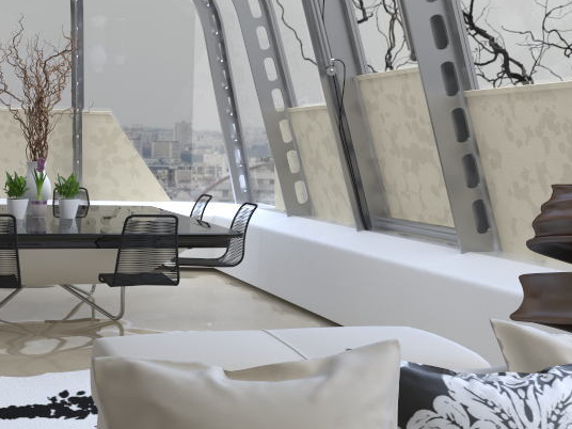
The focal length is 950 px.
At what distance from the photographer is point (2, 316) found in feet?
23.8

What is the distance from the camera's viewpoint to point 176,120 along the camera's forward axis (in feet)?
34.2

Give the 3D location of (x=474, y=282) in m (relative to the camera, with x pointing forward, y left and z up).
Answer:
(5.40, -1.06, -0.38)

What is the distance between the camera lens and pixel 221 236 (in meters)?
6.46

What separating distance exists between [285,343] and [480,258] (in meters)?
3.59

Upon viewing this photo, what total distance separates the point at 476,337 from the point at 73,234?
8.56ft

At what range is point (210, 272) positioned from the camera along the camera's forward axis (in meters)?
10.3

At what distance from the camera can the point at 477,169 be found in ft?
19.7

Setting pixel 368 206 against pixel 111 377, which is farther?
pixel 368 206

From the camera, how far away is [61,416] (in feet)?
15.1

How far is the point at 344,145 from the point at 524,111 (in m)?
2.15

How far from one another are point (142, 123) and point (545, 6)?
6.13m

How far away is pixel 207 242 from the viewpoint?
650 centimetres

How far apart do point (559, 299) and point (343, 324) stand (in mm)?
3599

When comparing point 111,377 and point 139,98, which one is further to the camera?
point 139,98

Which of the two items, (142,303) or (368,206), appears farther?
(142,303)

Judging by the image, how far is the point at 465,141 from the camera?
5956 mm

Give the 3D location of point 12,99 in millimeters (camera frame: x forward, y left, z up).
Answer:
(10152, 2987, 1250)

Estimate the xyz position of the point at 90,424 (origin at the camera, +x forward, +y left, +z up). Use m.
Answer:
(4.51, 0.93, -0.99)

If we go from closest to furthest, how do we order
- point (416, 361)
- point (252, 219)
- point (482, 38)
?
point (416, 361) → point (482, 38) → point (252, 219)

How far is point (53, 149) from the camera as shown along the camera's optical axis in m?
10.3

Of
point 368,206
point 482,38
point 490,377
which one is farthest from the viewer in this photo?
point 368,206

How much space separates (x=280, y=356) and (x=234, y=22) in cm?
778
